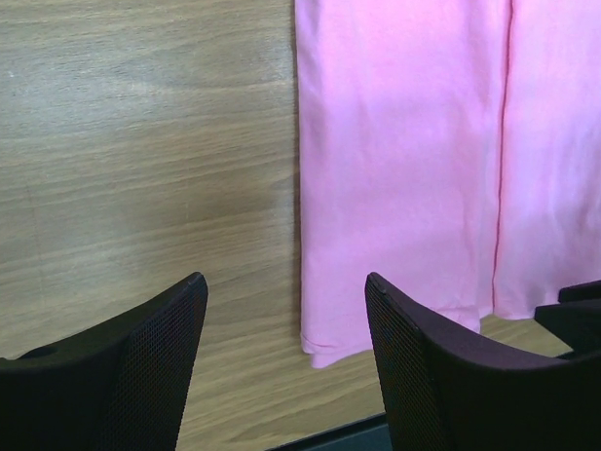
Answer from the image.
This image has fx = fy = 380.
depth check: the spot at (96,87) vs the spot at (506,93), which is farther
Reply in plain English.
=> The spot at (506,93) is deeper.
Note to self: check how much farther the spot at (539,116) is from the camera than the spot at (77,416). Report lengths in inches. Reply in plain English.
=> Roughly 7.3 inches.
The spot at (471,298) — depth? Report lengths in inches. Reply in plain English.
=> It's 10.4 inches away.
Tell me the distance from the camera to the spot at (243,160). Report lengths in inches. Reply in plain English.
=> It's 8.1 inches away.
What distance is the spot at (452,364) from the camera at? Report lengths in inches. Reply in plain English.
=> Approximately 2.6 inches.
